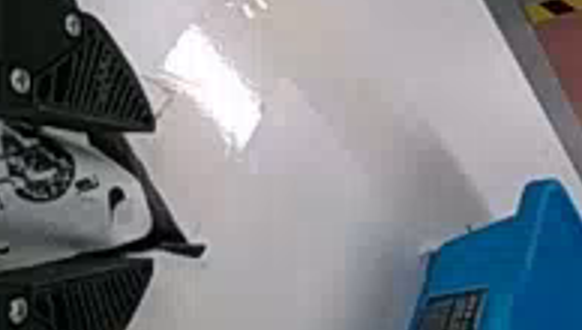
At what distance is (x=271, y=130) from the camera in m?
0.30

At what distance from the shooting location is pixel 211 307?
25.6 cm

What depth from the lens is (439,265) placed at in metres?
0.35

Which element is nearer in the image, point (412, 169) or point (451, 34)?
point (412, 169)

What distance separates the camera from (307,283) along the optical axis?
297mm

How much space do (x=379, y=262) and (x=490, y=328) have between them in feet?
0.25

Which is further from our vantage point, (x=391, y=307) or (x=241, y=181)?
(x=391, y=307)

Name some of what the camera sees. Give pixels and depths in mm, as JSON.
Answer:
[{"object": "packet", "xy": [28, 199], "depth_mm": 154}]

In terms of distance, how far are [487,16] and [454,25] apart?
5.7cm

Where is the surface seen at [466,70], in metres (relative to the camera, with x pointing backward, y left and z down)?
(-0.442, -0.122, -0.065)

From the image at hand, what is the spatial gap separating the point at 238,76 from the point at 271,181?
0.157ft

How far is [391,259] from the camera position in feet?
1.13

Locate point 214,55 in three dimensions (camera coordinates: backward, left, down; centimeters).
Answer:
(-27.9, 3.1, -4.6)

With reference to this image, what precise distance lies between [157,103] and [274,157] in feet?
0.20

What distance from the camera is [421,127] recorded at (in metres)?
0.39

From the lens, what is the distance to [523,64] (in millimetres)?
2423

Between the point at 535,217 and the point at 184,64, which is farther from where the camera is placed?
the point at 535,217

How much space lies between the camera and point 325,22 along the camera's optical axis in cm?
33.6
